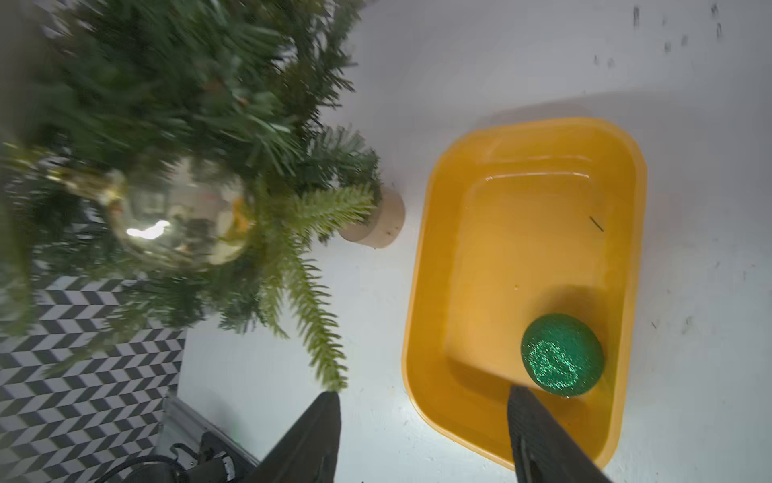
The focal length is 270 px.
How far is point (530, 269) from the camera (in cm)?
25.4
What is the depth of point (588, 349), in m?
0.19
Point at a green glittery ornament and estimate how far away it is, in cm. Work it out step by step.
Position in the image: (561, 349)
Edge pixels: (535, 381), (589, 328)
Span in pixels = sqrt((589 - 535)**2 + (381 - 328)**2) = 76 px
True span ~ 5.4 cm
Depth = focal length * true span / span in pixels = 270 * 5.4 / 76 = 19.2 cm
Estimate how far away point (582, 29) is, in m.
0.28
